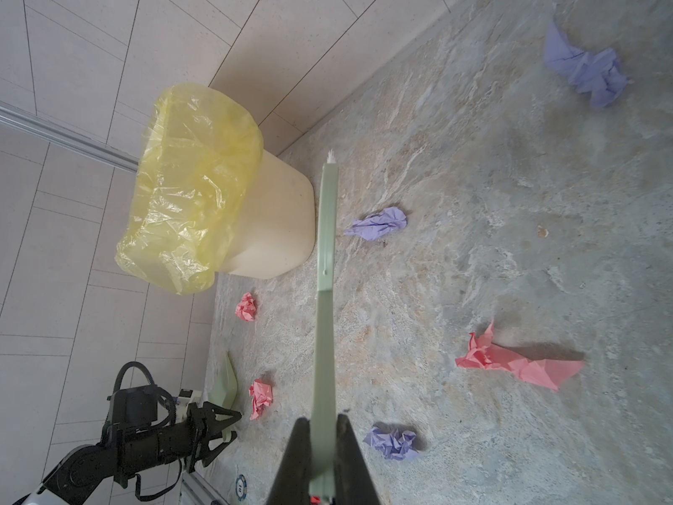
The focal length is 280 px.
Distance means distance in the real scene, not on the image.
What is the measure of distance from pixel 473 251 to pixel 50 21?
72.0cm

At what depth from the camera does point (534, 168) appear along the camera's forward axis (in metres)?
0.30

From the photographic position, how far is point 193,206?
13.14 inches

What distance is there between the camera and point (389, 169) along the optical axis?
436mm

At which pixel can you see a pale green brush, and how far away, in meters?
(325, 306), 0.107 meters

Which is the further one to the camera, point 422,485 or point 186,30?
point 186,30

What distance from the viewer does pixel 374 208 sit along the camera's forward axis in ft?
1.44

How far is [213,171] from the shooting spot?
1.136 ft

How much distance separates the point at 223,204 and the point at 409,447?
339 millimetres

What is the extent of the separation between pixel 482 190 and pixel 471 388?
19.7 centimetres

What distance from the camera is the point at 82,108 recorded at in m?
0.61

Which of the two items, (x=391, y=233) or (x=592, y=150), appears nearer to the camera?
(x=592, y=150)

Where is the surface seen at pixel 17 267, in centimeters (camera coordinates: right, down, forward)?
(-72.6, 2.9, 58.8)

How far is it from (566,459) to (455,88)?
0.38 m

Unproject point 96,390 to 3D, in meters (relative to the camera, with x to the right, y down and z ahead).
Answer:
(-0.594, 0.317, 0.636)

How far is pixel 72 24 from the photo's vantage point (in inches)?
18.02

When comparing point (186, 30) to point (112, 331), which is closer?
point (186, 30)

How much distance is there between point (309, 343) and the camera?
47.1 cm
